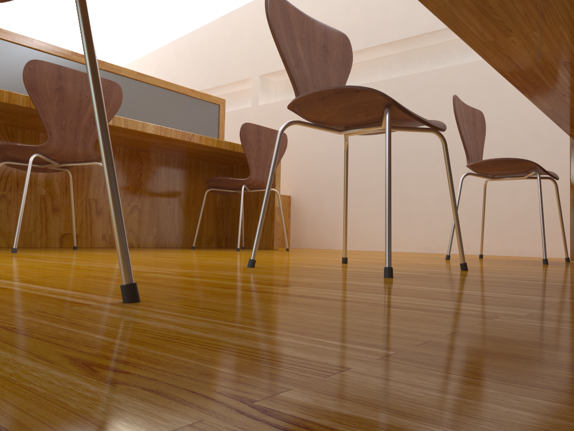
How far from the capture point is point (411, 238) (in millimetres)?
3330

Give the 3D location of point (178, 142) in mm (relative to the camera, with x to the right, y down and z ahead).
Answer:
(-566, -379, 2606)

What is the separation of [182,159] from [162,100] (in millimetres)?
375

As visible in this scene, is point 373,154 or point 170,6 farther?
point 170,6

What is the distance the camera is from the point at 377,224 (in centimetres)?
349

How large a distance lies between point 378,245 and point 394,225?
0.18 meters

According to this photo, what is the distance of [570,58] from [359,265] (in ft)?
2.55

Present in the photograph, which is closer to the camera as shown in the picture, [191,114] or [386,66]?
[191,114]

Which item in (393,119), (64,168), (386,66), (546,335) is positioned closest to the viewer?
(546,335)

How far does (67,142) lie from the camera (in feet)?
6.19

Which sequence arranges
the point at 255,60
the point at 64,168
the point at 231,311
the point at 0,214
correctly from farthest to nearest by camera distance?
the point at 255,60, the point at 0,214, the point at 64,168, the point at 231,311

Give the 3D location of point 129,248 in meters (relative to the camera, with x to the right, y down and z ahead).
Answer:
(-0.85, 0.18, 2.71)

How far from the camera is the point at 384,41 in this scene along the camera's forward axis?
11.6 feet

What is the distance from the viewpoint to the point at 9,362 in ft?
0.87

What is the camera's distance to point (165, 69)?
514 cm

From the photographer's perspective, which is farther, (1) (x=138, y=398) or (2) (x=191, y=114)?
(2) (x=191, y=114)

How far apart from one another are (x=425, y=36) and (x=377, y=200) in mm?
1161

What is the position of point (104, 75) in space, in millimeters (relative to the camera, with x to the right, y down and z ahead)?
(-1006, -772, 2751)

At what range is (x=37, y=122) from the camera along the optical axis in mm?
2207

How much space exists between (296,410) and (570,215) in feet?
7.85

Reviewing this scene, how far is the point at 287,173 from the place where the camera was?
404cm

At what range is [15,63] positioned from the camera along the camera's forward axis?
239cm

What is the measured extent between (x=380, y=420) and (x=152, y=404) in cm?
9
